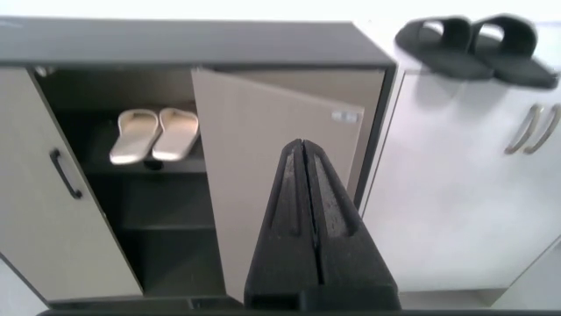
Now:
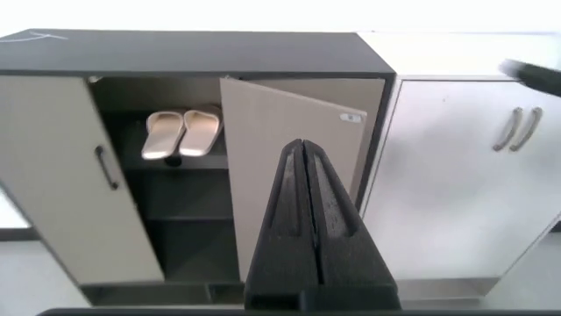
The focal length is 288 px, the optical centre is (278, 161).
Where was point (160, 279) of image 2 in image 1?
[138, 294]
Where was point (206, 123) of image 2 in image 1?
[185, 123]
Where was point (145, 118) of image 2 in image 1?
[116, 117]
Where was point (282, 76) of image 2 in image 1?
[265, 67]
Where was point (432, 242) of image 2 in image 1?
[435, 252]
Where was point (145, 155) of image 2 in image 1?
[113, 159]
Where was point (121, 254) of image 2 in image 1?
[92, 268]
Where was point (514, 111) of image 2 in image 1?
[532, 108]
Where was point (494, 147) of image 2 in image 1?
[507, 149]
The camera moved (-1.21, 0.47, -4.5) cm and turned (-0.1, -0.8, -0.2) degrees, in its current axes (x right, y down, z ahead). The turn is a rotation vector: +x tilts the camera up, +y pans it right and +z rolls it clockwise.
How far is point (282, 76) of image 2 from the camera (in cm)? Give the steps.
Match in image 1: (265, 67)
Lens distortion: small
With the camera's turn undone = (265, 67) rotated by (0.1, 0.8, 0.2) degrees = (269, 66)
Shift in x = 269 - 282 = -13 px
Pixels from centre = 269 - 278 = -9 px
Depth = (focal length * move right - pixels from centre * move ahead) / shift = (288 * (-1.21) - (-9) * (-4.5)) / (-13) = (-348.48 - 40.5) / (-13) = -388.98 / (-13) = 29.9 cm
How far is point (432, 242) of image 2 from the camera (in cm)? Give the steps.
Match in image 1: (435, 252)
Lens distortion: small
With the camera's turn undone = (435, 252) rotated by (0.1, 0.8, 0.2) degrees = (440, 253)
Shift in y = 253 - 242 = 11 px
Pixels from centre = 253 - 161 = 92 px
Depth = (focal length * move down - pixels from centre * move ahead) / shift = (288 * 0.47 - 92 * (-4.5)) / 11 = (135.36 - (-414)) / 11 = 549.36 / 11 = 49.9 cm
